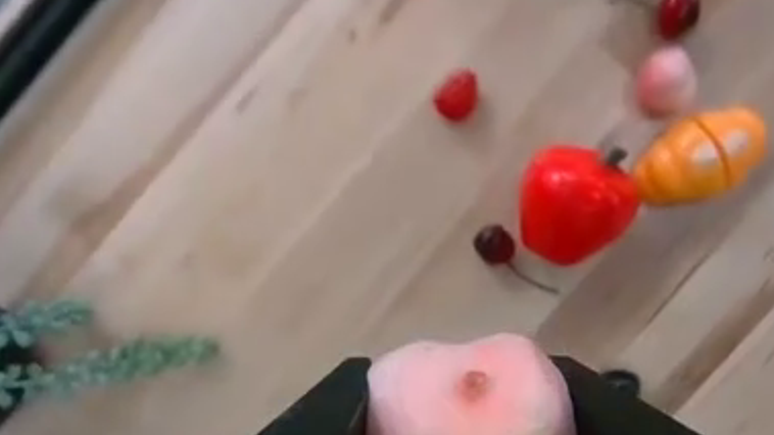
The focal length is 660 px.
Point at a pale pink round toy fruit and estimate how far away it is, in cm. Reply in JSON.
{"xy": [470, 403], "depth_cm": 8.8}
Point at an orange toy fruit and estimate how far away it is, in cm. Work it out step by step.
Location: (697, 162)
Edge pixels: (688, 120), (714, 197)
Apparent size = √((714 - 688)² + (197 - 120)²) = 81 px
True size ≈ 4.2 cm
Distance = focal length × true size / apparent size = 660 × 4.2 / 81 = 34.2 cm
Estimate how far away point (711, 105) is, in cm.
36.0
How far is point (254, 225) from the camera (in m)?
0.377
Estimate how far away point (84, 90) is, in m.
0.385
